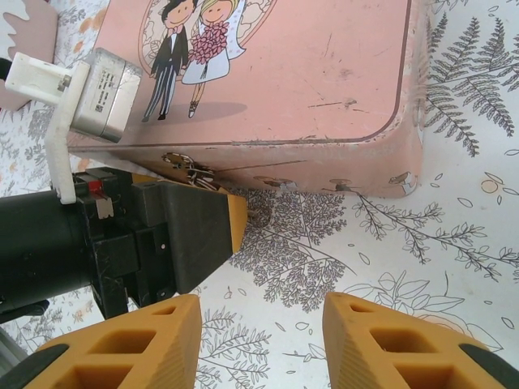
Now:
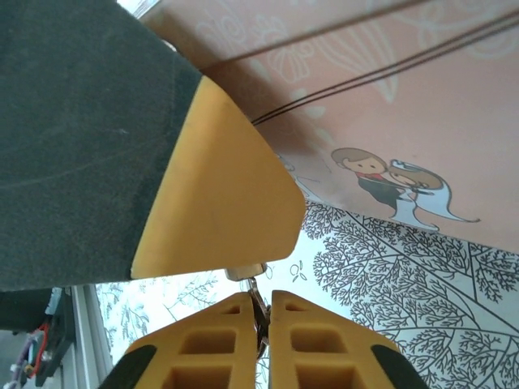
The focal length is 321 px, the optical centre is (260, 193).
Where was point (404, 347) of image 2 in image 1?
[284, 282]
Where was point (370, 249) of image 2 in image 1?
[257, 235]
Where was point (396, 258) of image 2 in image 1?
[272, 236]
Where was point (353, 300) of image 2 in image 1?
[254, 267]
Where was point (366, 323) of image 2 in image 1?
[263, 277]
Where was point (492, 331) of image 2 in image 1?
[319, 259]
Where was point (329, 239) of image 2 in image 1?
hidden
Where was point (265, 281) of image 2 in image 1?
hidden
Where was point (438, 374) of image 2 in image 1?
[301, 288]
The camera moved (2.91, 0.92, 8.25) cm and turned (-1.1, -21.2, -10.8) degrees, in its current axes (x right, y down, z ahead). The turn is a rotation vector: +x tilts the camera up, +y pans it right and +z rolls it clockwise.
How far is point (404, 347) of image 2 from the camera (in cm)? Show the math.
In image 1: (284, 282)
Lens distortion: small
Corrected for the turn = (284, 282) rotated by (1.1, 21.2, 10.8) degrees = (392, 298)
Disparity in y = 298 - 347 = -49 px
Pixels from centre = 298 - 193 = 105 px
Depth = (focal length * move down - pixels from centre * move ahead) / disparity = (321 * 0.92 - 105 * 8.25) / (-49) = (295.32 - 866.25) / (-49) = -570.93 / (-49) = 11.7 cm
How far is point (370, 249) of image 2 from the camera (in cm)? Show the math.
In image 1: (257, 235)
Lens distortion: small
Corrected for the turn = (257, 235) rotated by (1.1, 21.2, 10.8) degrees = (372, 242)
Disparity in y = 242 - 249 = -7 px, too small to triangulate
Estimated depth: about 13.9 cm
